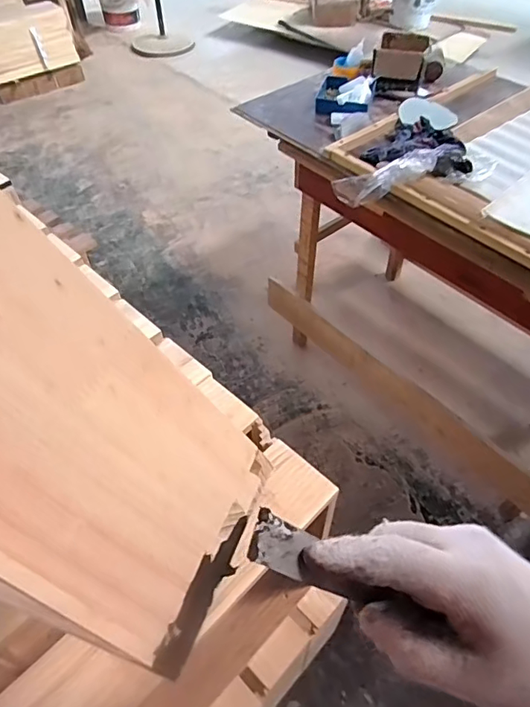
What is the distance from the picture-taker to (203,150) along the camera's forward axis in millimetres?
2621

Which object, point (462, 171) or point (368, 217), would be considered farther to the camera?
point (368, 217)

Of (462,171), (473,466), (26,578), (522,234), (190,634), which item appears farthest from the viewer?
(473,466)

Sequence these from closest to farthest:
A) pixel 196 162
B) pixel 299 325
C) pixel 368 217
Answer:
pixel 368 217
pixel 299 325
pixel 196 162

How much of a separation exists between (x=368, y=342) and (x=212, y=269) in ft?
2.347

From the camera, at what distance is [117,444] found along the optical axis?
0.223m

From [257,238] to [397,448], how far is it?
3.681 feet

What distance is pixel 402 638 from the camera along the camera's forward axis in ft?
0.800

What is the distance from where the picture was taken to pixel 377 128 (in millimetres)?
1226

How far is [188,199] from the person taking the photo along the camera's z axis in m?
2.394

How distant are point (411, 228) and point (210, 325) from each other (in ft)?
3.154

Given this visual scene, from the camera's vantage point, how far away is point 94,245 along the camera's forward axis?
2.024 metres

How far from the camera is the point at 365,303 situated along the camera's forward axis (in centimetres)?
198.7

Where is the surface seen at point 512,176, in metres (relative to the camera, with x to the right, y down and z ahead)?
(0.527, -0.378, 1.048)

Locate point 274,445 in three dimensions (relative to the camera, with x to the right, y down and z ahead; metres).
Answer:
(0.012, 0.114, 0.611)

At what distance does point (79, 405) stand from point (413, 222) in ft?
3.295

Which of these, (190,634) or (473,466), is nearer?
(190,634)

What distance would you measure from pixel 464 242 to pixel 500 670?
907mm

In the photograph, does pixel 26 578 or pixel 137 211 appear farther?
pixel 137 211

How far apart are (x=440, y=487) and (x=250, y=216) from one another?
56.67 inches

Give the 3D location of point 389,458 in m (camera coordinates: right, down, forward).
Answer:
(0.388, 0.328, 1.533)

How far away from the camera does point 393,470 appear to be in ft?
4.949

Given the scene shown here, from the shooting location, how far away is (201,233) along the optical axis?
2.209 m
